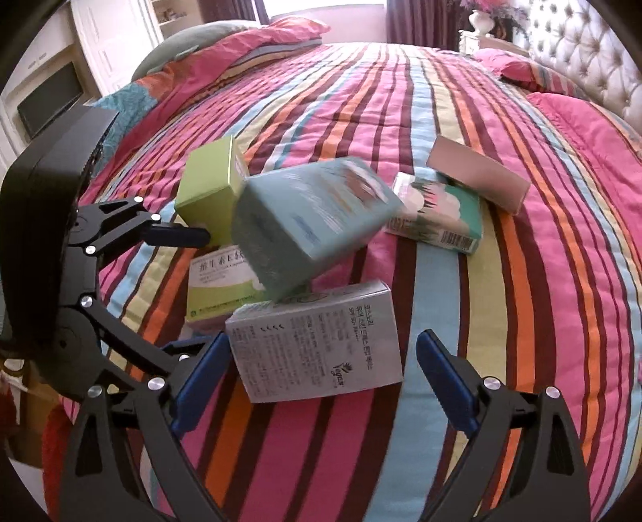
- Estimate depth: the white printed box at pixel (x=317, y=345). (Unit: cm) Return JSON.
- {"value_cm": 10.4}
- Estimate depth: the pinkish flat box at pixel (x=478, y=177). (Unit: cm) Return JSON.
- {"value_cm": 15.0}
- Estimate depth: pixel (x=230, y=195). (Unit: cm) Return JSON.
- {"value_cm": 15.9}
- Estimate depth: pixel (x=219, y=79). (Unit: cm) Return JSON.
- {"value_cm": 52.4}
- Estimate depth: pixel (x=473, y=172). (Unit: cm) Return JSON.
- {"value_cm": 15.1}
- Estimate depth: pixel (x=344, y=202). (Unit: cm) Return JSON.
- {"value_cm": 11.7}
- How far off is pixel (x=345, y=319) from whoever took this picture? (Unit: cm) Return JSON.
- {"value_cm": 10.3}
- How far away from the viewer does pixel (x=291, y=156) sit? (Unit: cm) Return JSON.
- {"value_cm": 24.9}
